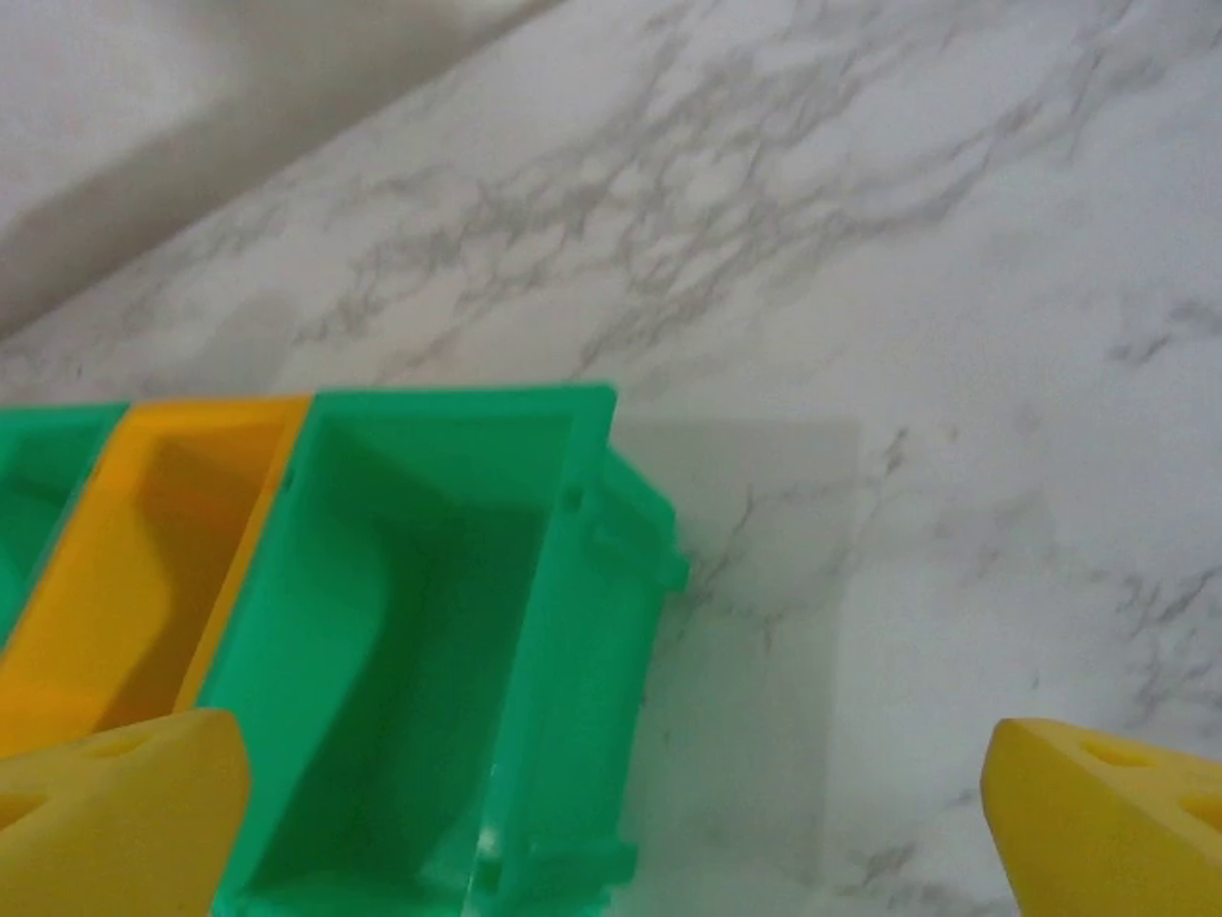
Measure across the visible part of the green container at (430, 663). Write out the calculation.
Physical size ≈ 13.5 cm
Edge pixels: (218, 652), (650, 652)
Apparent size = 650 − 218 = 432 px
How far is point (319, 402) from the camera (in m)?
0.26
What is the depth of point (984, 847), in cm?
19.1
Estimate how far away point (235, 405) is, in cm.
28.7
